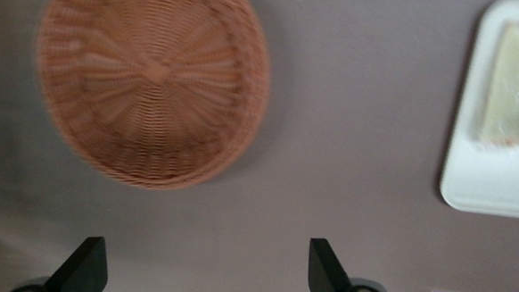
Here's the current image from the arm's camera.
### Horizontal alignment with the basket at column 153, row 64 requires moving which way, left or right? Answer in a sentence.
It's left for the basket.

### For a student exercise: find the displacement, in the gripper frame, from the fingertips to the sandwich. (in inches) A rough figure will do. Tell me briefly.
About 13 inches right, 2 inches up and 10 inches forward.

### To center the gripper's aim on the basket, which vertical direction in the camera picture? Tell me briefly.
Up in the wrist-cam view.

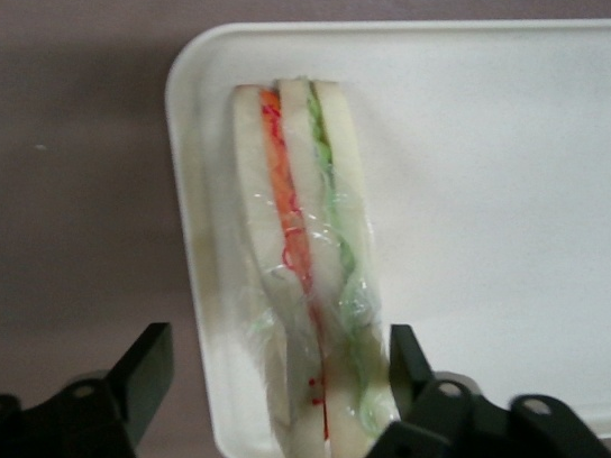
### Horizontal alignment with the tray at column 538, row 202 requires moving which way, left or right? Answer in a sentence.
It's right for the tray at column 538, row 202.

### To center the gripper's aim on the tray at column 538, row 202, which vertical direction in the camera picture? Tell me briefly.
Up in the wrist-cam view.

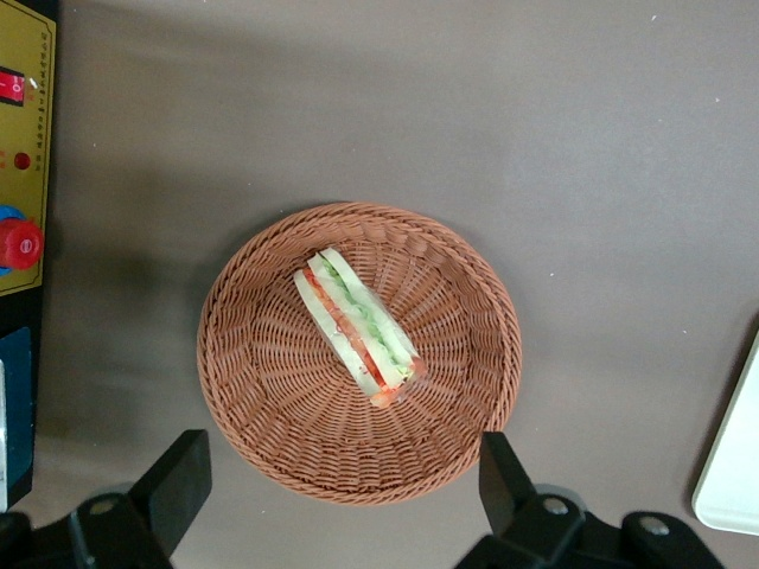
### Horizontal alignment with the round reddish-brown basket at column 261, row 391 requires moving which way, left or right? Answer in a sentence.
It's left for the round reddish-brown basket.

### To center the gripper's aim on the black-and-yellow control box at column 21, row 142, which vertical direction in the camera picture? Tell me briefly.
Up in the wrist-cam view.

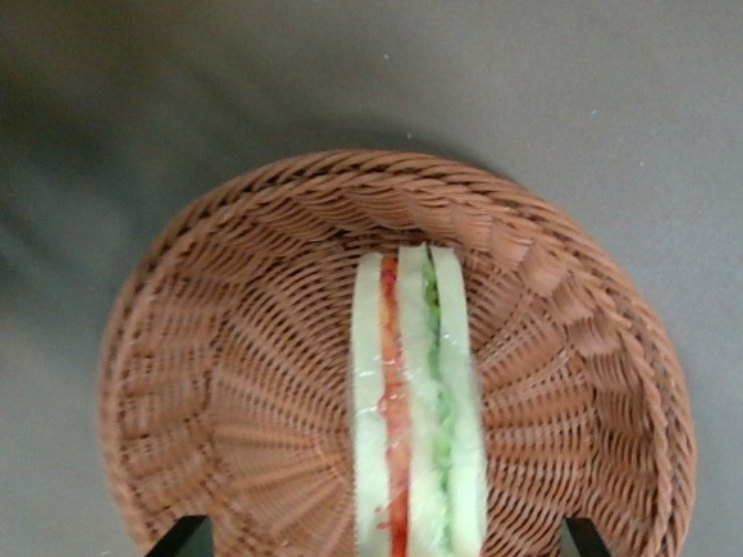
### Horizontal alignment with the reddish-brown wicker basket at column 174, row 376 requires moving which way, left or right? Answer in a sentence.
It's left for the reddish-brown wicker basket.

